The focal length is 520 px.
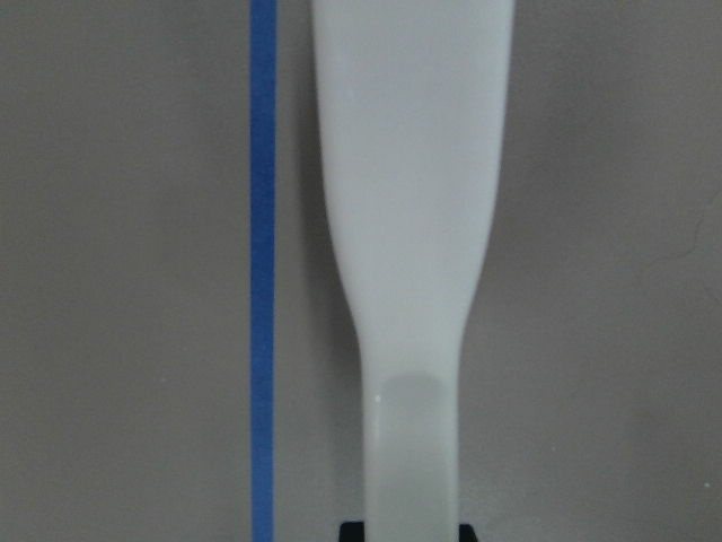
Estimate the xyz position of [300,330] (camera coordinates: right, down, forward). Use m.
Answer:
(-0.026, 0.026, 0.220)

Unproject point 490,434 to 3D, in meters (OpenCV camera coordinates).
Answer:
(0.056, 0.072, 0.229)

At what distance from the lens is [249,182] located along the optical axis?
20.7cm

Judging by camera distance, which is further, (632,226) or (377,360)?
(632,226)

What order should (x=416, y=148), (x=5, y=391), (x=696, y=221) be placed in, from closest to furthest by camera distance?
(x=416, y=148)
(x=696, y=221)
(x=5, y=391)

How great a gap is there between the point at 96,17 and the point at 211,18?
0.044 metres

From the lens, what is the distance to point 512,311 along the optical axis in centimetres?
21.6

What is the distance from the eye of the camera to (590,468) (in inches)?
9.09

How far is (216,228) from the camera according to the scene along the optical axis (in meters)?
0.211

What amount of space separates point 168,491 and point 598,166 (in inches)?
9.13

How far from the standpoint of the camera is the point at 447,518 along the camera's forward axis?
0.498ft

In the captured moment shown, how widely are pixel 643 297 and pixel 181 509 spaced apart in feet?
0.734

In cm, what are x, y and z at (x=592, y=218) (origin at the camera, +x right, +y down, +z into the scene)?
(9.1, -2.0, 20.7)

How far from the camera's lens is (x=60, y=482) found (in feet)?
0.783

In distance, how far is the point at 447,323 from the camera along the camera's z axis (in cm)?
15.9

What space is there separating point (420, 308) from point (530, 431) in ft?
0.355

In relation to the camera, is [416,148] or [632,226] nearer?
[416,148]

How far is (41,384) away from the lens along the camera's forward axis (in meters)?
0.228

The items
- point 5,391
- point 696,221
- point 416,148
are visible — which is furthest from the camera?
point 5,391

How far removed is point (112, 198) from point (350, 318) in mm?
108

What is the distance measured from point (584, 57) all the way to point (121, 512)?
27.7 centimetres

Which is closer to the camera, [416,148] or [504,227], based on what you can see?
[416,148]

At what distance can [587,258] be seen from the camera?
21.1cm
